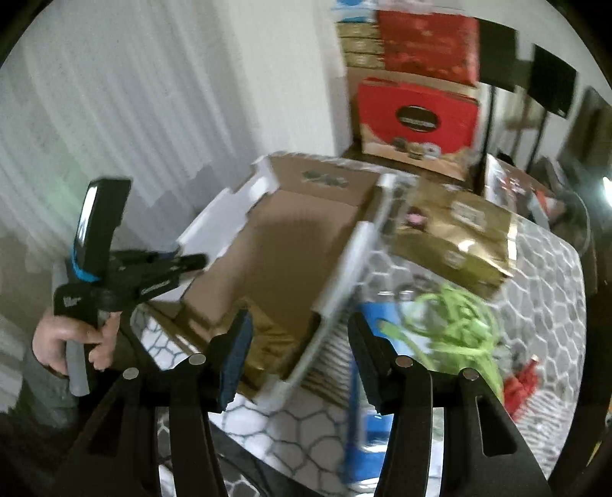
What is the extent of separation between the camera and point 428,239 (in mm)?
192

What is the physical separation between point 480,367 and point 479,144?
0.857 meters

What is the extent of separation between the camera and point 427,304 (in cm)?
20.0

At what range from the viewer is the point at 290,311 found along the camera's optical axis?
0.727 feet

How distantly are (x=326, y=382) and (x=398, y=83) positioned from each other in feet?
2.127

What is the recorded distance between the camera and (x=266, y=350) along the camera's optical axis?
0.188m

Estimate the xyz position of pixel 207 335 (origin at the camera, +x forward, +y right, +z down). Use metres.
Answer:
(0.220, -0.097, 0.085)

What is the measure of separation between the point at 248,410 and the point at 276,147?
44.7 cm

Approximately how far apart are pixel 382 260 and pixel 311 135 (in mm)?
404

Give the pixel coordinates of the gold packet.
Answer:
(267, 344)

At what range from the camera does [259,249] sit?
27.5 centimetres

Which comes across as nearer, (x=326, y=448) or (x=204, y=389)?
(x=204, y=389)

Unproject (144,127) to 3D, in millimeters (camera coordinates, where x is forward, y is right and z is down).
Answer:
(320, -290, -234)

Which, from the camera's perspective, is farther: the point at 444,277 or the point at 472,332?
the point at 444,277

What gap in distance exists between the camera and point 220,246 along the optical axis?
27.9 cm

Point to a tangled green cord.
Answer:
(459, 321)

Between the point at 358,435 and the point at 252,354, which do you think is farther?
the point at 252,354

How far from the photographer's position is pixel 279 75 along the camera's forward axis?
356 millimetres

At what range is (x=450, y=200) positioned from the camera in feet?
0.647
